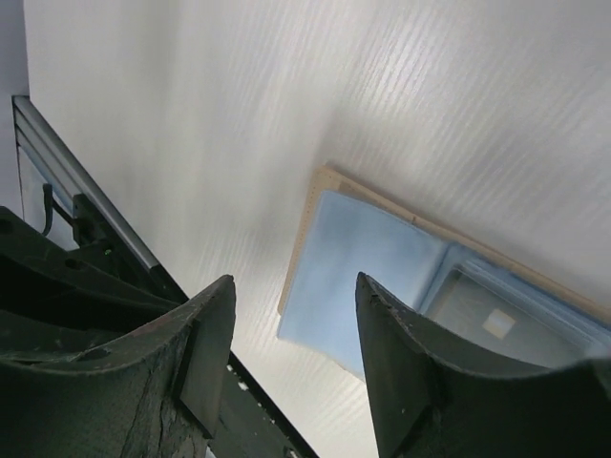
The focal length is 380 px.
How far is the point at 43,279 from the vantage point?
0.16m

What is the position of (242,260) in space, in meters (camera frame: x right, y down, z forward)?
(-0.044, 0.019, 0.262)

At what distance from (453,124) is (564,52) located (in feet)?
0.14

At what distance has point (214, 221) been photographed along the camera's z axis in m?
0.27

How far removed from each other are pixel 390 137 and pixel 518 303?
8.7cm

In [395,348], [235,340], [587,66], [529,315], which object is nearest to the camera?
[395,348]

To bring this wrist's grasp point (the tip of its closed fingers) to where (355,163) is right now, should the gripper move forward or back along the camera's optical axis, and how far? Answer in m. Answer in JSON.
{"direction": "forward", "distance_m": 0.035}

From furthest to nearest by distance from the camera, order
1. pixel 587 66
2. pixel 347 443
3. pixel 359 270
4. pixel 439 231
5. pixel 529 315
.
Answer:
pixel 347 443
pixel 359 270
pixel 439 231
pixel 529 315
pixel 587 66

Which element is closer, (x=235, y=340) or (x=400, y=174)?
(x=400, y=174)

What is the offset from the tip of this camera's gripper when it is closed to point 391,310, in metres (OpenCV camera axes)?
(0.028, 0.002, -0.045)

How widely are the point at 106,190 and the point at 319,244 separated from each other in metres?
0.28

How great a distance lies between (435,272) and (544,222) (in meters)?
0.05

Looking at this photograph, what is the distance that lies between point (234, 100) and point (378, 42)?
0.10 m

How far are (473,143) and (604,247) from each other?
0.06m

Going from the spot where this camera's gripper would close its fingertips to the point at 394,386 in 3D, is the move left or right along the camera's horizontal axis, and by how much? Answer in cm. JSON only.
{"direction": "right", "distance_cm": 2.5}

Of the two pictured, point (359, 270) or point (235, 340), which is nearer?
point (359, 270)

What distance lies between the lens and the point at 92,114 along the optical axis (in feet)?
1.19

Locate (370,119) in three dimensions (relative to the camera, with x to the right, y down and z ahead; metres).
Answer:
(0.030, -0.052, 0.173)

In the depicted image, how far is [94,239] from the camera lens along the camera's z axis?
401 mm

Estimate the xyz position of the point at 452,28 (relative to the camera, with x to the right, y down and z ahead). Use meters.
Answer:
(0.056, -0.078, 0.141)

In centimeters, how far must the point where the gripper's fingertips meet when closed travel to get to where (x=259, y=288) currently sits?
11.4

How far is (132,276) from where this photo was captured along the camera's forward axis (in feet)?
1.19

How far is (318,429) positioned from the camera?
255 millimetres

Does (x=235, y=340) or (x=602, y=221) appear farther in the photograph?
(x=235, y=340)

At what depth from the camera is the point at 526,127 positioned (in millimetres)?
134

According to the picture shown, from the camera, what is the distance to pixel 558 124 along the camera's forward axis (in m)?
0.13

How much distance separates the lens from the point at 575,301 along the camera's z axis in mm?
136
